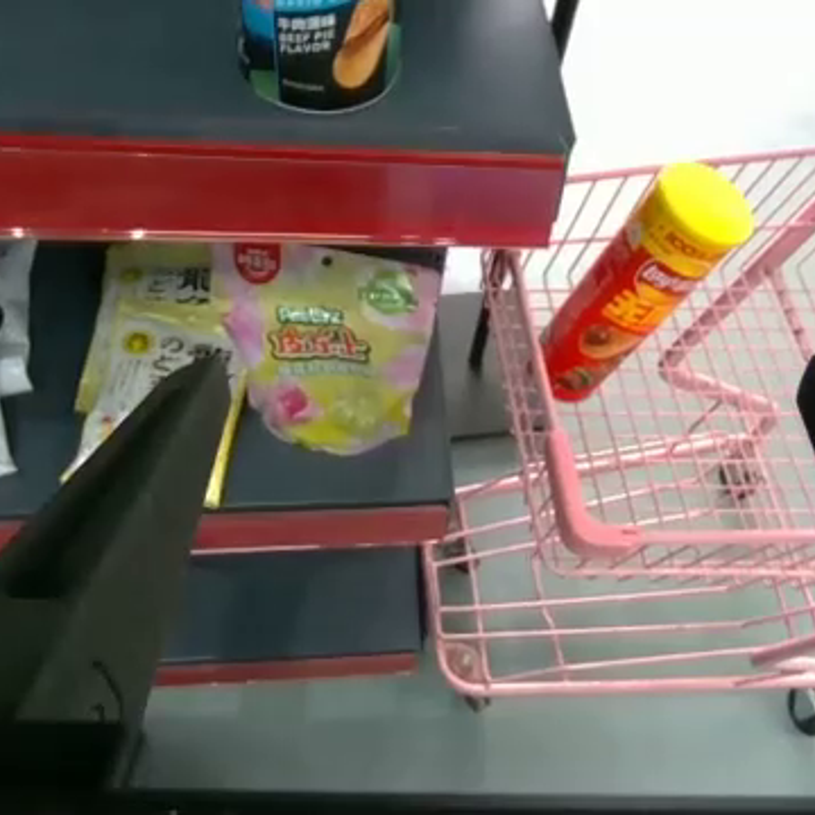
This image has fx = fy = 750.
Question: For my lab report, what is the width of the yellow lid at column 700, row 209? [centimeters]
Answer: Edge to edge, the yellow lid at column 700, row 209 spans 7cm.

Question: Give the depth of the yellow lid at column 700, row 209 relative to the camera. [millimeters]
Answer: The camera sees the yellow lid at column 700, row 209 at a depth of 464mm.

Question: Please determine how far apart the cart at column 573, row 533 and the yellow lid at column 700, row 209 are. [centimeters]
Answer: As the crow flies, the cart at column 573, row 533 to the yellow lid at column 700, row 209 is 22cm.

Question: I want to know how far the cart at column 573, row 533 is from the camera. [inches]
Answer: Measured from the camera, the cart at column 573, row 533 is 18in away.

